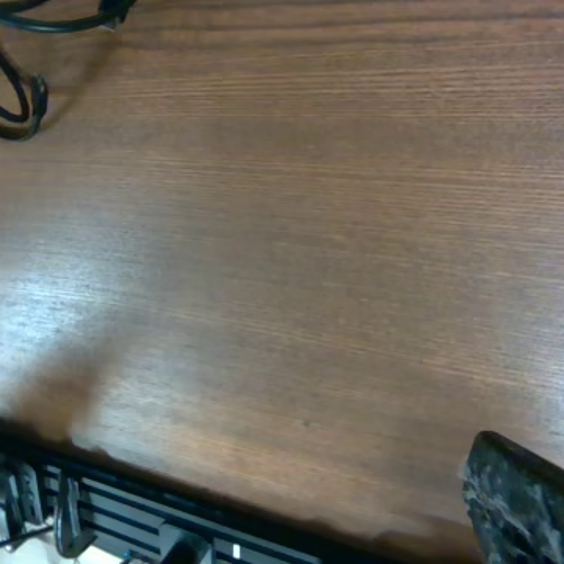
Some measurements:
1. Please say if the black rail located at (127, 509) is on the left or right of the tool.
left
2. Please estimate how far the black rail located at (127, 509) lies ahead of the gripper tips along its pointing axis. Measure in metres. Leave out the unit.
0.228
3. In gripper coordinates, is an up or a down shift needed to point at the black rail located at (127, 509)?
down
